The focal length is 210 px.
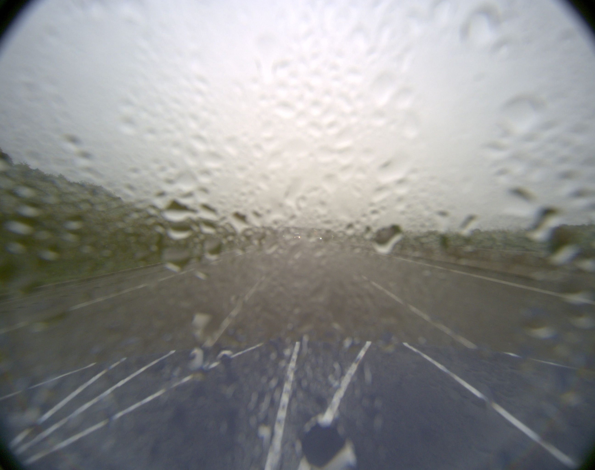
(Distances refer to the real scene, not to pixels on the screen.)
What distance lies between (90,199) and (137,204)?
11257 millimetres

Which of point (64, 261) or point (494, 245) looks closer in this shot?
point (494, 245)

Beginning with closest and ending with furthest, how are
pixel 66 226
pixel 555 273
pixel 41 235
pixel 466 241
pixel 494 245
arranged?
pixel 555 273 → pixel 494 245 → pixel 466 241 → pixel 41 235 → pixel 66 226

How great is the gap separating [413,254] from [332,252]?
7368 millimetres

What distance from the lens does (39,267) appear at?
9502 millimetres

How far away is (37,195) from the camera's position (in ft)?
60.8

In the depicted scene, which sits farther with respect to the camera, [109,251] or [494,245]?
[109,251]

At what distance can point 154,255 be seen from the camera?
16.7 m

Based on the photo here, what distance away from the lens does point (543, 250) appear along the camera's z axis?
21.1 feet

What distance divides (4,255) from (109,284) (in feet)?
18.2

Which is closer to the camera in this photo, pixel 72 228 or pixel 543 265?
pixel 543 265

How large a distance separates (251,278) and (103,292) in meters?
4.66

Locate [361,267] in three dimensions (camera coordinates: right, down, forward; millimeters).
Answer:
(3082, 1490, 10225)

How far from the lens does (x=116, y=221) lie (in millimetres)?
18699

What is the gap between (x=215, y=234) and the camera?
115 ft

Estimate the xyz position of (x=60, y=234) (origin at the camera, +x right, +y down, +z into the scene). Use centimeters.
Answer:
(-1435, -19, 1259)

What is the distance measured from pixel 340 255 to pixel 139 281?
12362mm

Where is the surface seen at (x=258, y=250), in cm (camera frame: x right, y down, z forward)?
(-450, 150, 2323)

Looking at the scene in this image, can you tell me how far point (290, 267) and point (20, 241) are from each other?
43.0 feet

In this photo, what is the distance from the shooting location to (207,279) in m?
8.31

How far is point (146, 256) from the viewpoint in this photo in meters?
15.8

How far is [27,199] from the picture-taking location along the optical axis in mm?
18345

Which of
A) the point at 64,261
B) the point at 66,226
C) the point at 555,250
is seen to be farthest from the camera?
the point at 66,226
